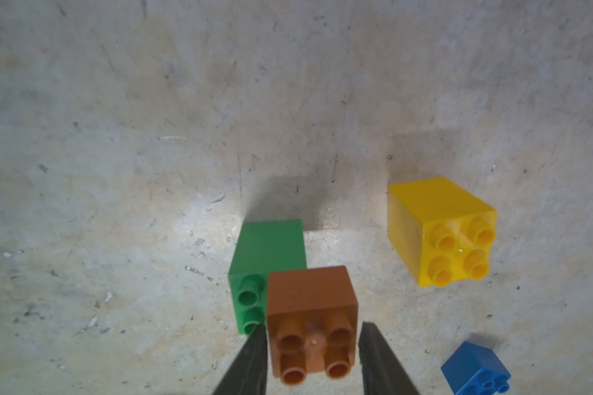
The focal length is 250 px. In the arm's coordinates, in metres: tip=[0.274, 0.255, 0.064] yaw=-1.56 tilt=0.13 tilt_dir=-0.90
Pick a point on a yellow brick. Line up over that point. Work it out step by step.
Yellow brick: at (428, 220)
Where the gripper would land: (319, 329)
Gap right in the picture ≈ 0.046 m
Gap up in the picture ≈ 0.033 m
Picture right, in the arm's axes = (cos(yaw), sin(yaw)) = (cos(-1.56), sin(-1.56)) = (0.011, -1.000)
Picture up, in the arm's axes = (-sin(yaw), cos(yaw)) = (1.000, 0.011)
Move = gap right × picture right + gap up × picture up = 0.046 × (0.011, -1.000) + 0.033 × (1.000, 0.011) = (0.034, -0.046) m
New position = tip + move = (0.274, 0.255) + (0.034, -0.046) = (0.308, 0.209) m
Length of the move = √(0.034² + (-0.046)²) = 0.057 m
Lined up to begin with (within 0.02 m)? 0.057 ≥ 0.02, so no
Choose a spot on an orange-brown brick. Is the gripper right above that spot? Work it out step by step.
Orange-brown brick: at (311, 296)
Where the gripper would land: (319, 329)
Gap right in the picture ≈ -0.004 m
Gap up in the picture ≈ 0.016 m
Picture right, in the arm's axes = (cos(yaw), sin(yaw)) = (cos(-1.56), sin(-1.56)) = (0.011, -1.000)
Picture up, in the arm's axes = (-sin(yaw), cos(yaw)) = (1.000, 0.011)
Move = gap right × picture right + gap up × picture up = -0.004 × (0.011, -1.000) + 0.016 × (1.000, 0.011) = (0.016, 0.004) m
New position = tip + move = (0.274, 0.255) + (0.016, 0.004) = (0.290, 0.259) m
Length of the move = √(0.016² + 0.004²) = 0.016 m
Lined up (within 0.02 m)? 0.016 < 0.02, so yes
